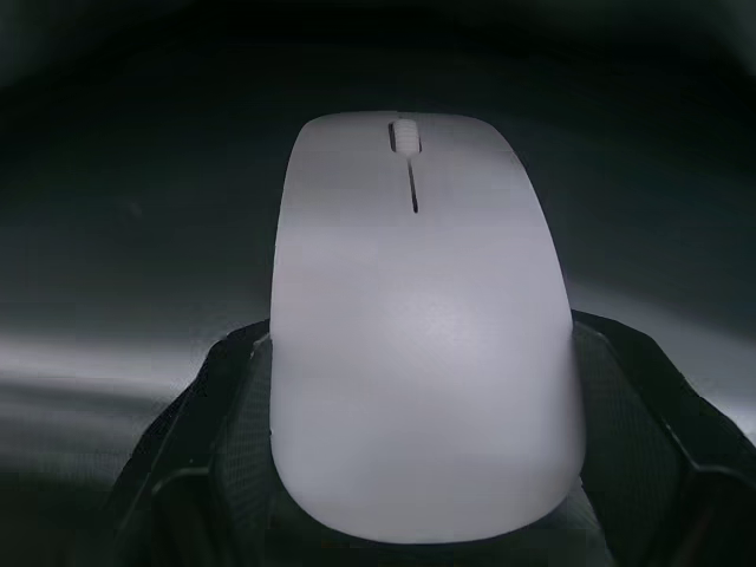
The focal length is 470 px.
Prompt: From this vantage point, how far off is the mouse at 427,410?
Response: 77 mm

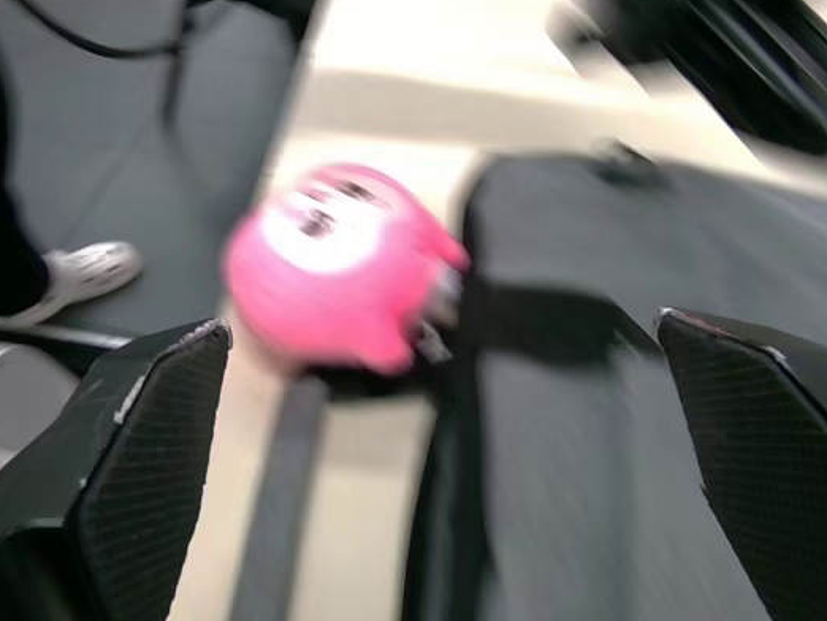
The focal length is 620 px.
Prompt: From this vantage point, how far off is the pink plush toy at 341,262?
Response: 216 mm

